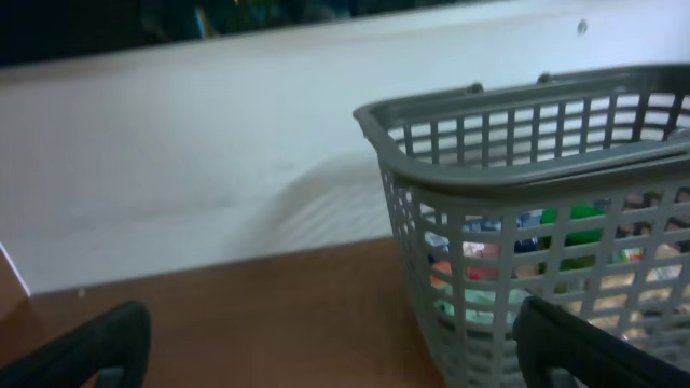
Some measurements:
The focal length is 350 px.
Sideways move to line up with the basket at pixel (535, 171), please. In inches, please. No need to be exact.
4 in right
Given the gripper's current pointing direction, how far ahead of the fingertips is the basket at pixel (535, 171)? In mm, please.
~117 mm
